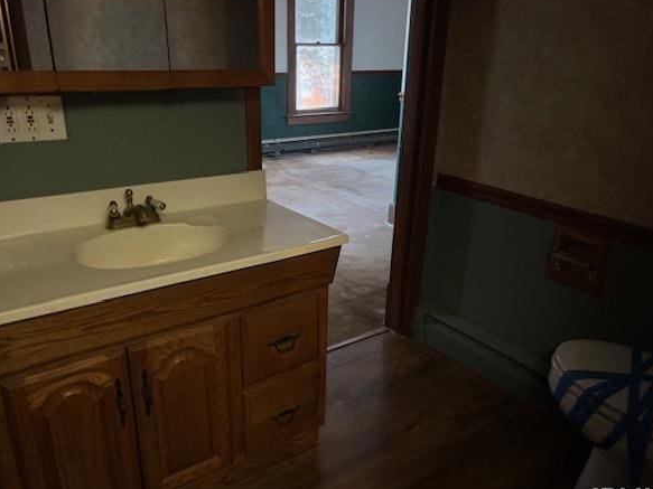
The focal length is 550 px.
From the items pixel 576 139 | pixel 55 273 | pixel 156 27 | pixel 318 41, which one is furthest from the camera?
pixel 318 41

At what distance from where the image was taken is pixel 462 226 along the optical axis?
2.31 metres

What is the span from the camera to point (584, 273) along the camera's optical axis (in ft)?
6.23

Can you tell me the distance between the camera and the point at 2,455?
123cm

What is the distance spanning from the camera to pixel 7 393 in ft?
3.89

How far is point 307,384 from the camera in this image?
1.73 meters

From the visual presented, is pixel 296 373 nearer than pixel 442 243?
Yes

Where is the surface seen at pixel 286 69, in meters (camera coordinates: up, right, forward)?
(2.05, -0.47, 6.53)

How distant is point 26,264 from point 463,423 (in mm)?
1525

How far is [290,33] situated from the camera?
6.35 metres

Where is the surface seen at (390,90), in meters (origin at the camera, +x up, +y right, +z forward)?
(2.12, 0.88, 7.64)

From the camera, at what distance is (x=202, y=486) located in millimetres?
1657

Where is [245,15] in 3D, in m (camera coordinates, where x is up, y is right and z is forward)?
(0.67, -0.24, 1.62)

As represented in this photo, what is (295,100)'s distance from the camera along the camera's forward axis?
676cm

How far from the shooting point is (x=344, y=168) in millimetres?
6329

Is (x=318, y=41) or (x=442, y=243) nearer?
(x=442, y=243)

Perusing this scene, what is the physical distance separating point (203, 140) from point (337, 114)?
221 inches

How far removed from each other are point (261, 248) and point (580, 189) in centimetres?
112

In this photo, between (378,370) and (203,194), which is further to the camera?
(378,370)

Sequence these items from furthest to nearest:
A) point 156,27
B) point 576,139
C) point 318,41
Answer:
point 318,41 → point 576,139 → point 156,27

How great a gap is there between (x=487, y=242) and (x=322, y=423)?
977 mm

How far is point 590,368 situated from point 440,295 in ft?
3.26

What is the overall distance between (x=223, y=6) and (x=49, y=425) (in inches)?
48.0
